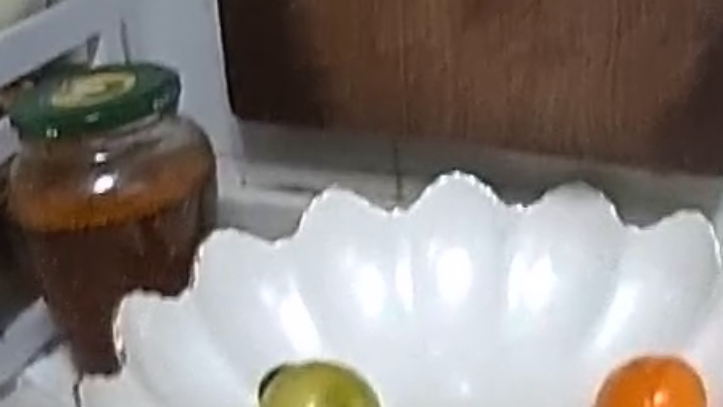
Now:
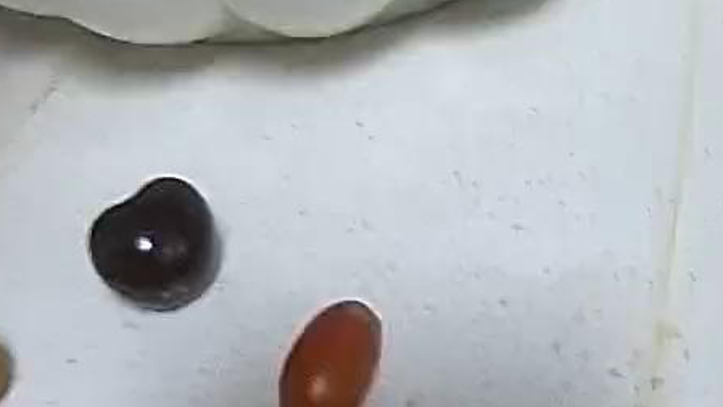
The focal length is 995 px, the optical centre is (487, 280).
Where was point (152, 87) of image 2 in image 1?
out of view
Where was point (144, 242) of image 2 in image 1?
out of view
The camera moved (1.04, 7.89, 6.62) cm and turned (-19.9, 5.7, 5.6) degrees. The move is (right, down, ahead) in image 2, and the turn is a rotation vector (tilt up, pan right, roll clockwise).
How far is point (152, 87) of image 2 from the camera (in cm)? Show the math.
In image 1: out of view, so can't triangulate
Depth by eye ~ 27.3 cm
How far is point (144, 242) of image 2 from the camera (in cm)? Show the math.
In image 1: out of view, so can't triangulate
Depth by eye ~ 20.4 cm
